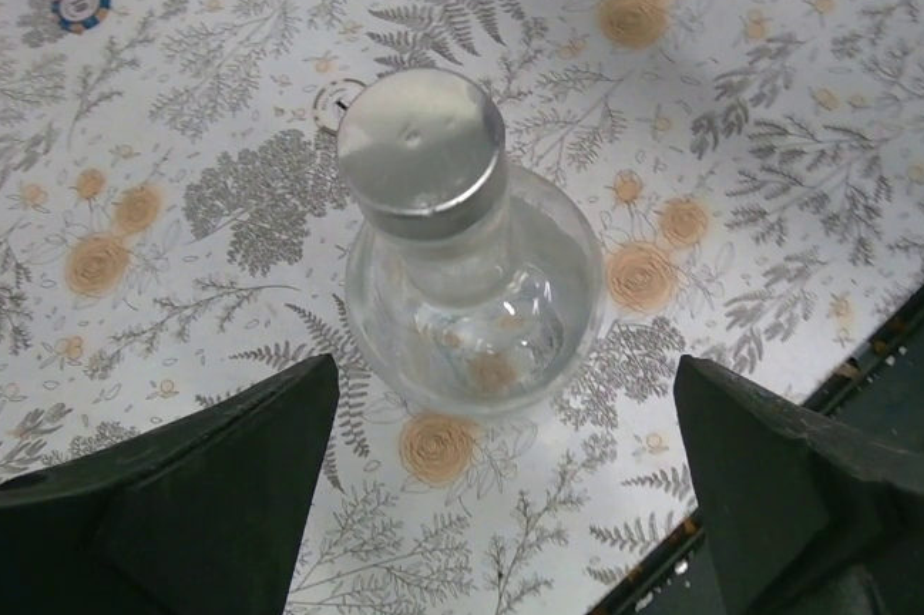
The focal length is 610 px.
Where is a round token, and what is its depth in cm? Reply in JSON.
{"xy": [326, 107], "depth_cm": 38.4}
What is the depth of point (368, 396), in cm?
33.8
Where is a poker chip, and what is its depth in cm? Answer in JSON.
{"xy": [84, 0], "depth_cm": 41.8}
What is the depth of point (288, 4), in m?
0.409
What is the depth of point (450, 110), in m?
0.117
